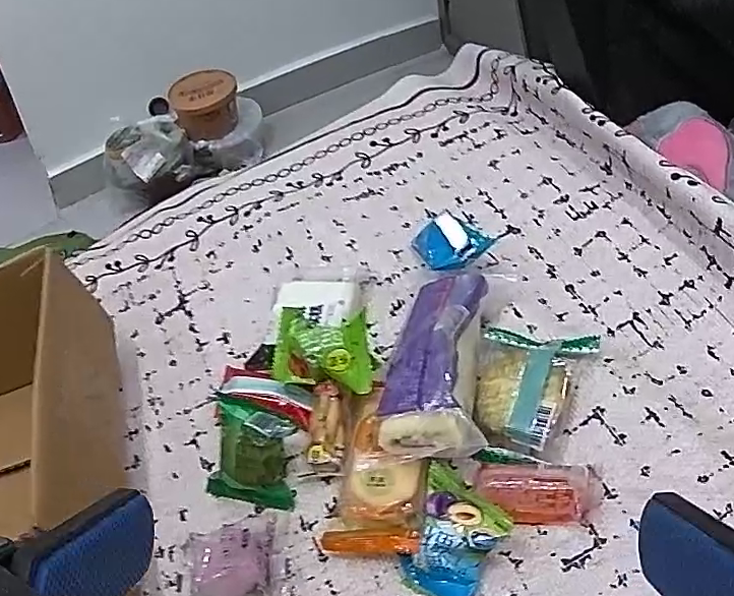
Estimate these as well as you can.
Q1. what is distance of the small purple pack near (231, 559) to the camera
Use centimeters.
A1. Depth: 34.1 cm.

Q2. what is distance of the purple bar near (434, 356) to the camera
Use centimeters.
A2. Depth: 36.7 cm.

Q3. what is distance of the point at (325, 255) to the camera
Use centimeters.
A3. Depth: 50.2 cm.

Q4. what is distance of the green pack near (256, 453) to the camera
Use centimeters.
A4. Depth: 37.5 cm.

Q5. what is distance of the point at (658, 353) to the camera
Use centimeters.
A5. Depth: 39.7 cm.

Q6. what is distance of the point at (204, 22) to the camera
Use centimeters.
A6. Depth: 142.8 cm.

